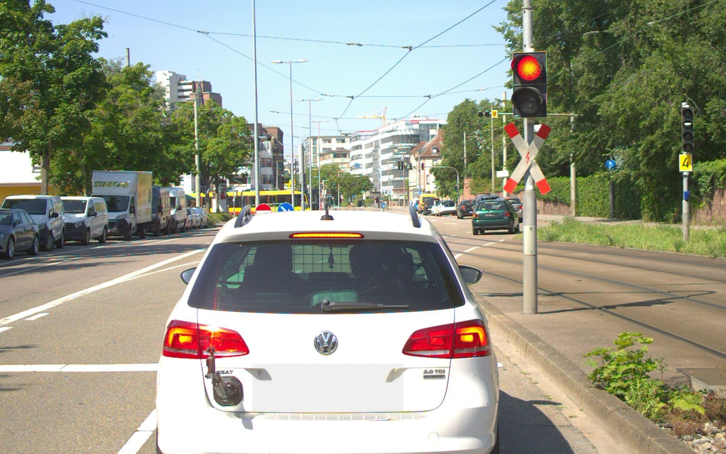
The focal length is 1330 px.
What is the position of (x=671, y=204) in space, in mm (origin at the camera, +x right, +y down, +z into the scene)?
(13872, -1031, 60026)

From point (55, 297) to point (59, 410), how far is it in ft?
39.2

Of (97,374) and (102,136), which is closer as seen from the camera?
(97,374)

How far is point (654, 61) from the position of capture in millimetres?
57130

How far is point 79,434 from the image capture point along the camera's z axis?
8.74m

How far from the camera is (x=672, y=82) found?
53878 millimetres

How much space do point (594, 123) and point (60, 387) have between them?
5421cm

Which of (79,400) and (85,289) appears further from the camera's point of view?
(85,289)

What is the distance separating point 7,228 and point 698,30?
3017cm

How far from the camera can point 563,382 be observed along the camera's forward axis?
10.9 m

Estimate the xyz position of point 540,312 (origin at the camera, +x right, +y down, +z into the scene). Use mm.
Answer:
(2039, 974, 15359)

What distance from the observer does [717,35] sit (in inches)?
2355

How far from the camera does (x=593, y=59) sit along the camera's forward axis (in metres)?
59.9

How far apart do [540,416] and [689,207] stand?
49.8 metres

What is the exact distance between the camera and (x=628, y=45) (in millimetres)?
58664

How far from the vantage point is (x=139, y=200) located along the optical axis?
202ft

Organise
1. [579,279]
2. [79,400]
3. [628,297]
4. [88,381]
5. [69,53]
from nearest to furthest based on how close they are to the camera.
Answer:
[79,400] < [88,381] < [628,297] < [579,279] < [69,53]

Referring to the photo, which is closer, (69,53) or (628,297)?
(628,297)

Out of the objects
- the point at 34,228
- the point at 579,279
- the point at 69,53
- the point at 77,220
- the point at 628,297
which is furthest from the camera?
the point at 69,53

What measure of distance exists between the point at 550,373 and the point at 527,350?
5.14 feet

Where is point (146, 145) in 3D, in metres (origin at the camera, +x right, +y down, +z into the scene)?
(-12.43, -4.63, 76.43)

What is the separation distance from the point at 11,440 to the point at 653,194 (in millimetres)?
53873

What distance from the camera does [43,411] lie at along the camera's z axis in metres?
9.66
